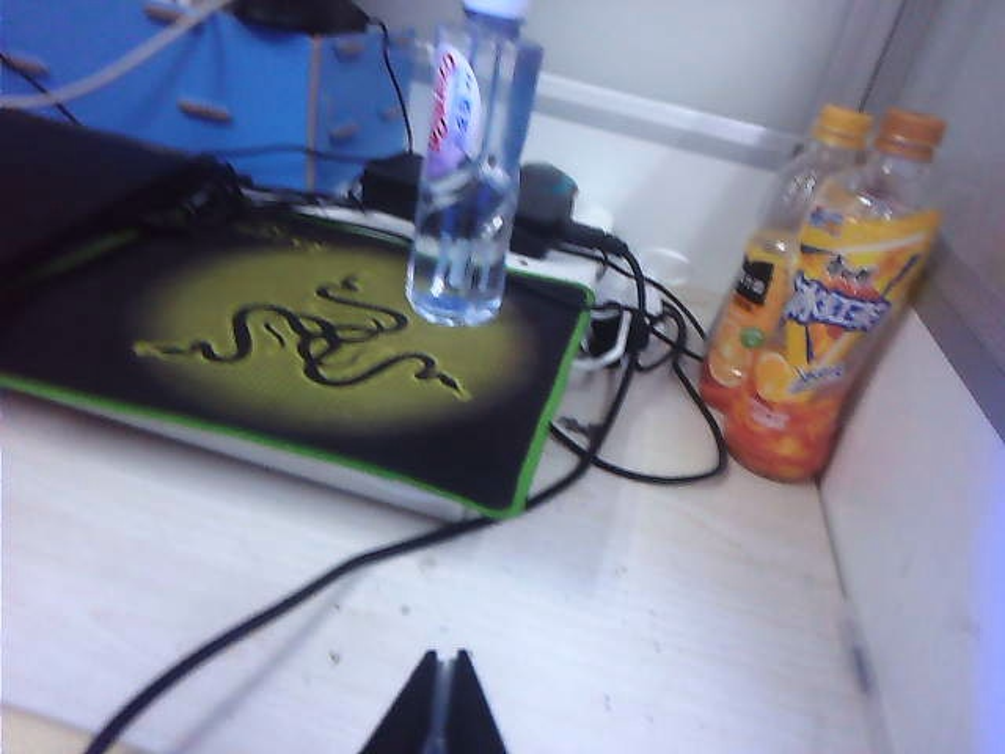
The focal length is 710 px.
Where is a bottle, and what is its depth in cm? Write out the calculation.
Position in the image: (487, 69)
Endpoints: (425, 155), (517, 166)
Apparent size = √((517 - 425)² + (166 - 155)²) = 93 px
Actual size ≈ 4.9 cm
Distance from the camera = focal length · actual size / apparent size = 710 · 4.9 / 93 = 37.4 cm
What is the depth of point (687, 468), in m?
0.455
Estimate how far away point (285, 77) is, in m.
0.515
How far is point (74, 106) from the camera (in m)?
0.562
